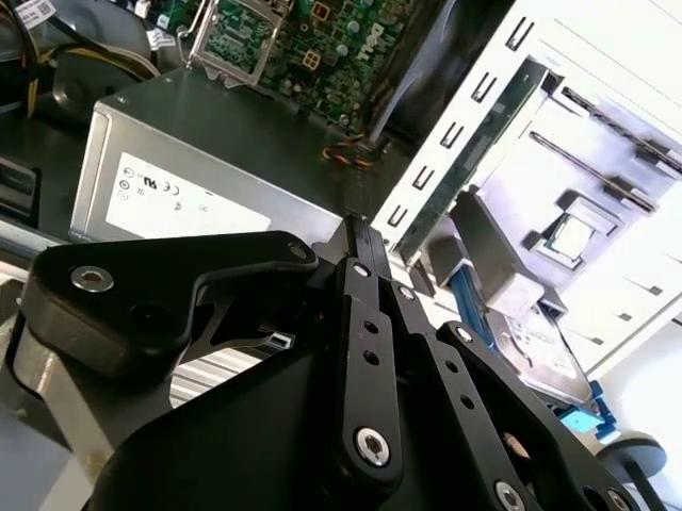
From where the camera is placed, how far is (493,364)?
0.355 ft

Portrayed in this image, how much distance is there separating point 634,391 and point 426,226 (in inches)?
74.75

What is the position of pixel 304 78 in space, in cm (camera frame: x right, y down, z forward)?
(-2.7, -13.3, 31.6)

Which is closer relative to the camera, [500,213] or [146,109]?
[146,109]

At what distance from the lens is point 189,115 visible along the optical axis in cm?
22.9

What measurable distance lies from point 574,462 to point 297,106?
12.10 inches

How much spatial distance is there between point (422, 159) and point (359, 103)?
0.161 meters

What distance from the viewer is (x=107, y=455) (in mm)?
58

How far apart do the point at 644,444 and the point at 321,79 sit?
89.88 inches

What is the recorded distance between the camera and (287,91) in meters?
0.321

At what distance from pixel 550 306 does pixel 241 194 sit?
0.312m

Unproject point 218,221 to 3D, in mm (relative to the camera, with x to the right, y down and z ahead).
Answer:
(-64, -17, 223)

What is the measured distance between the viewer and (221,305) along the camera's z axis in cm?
9.4

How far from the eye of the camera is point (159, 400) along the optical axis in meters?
0.068

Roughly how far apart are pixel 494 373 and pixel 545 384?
0.227 meters

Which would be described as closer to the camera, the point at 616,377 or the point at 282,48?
the point at 282,48

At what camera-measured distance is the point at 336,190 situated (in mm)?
247

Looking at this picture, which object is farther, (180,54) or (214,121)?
(180,54)

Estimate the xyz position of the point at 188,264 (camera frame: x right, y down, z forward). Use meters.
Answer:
(-0.031, 0.002, 0.086)

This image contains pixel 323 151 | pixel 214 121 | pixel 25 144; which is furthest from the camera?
pixel 25 144

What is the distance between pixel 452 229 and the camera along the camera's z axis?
1.289 ft

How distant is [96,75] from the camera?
0.326 metres

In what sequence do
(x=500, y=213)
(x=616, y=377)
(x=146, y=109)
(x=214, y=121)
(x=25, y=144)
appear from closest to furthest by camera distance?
(x=146, y=109) < (x=214, y=121) < (x=25, y=144) < (x=500, y=213) < (x=616, y=377)
